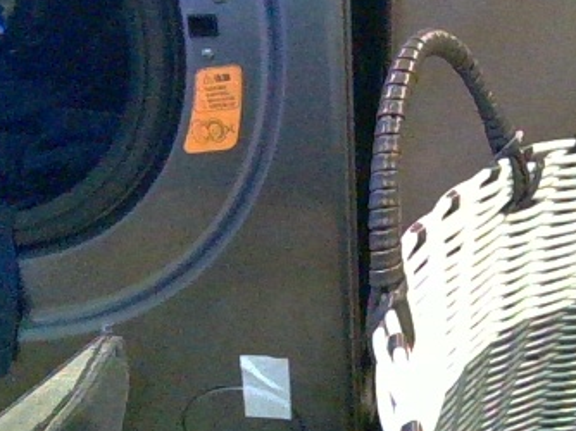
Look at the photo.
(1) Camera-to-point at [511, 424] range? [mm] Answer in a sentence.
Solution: From the viewpoint of this photo, the point at [511, 424] is 465 millimeters away.
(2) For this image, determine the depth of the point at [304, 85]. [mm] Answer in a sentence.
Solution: The point at [304, 85] has a depth from the camera of 437 millimeters.
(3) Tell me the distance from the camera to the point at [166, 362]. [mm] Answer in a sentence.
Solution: The distance from the camera to the point at [166, 362] is 598 millimeters.
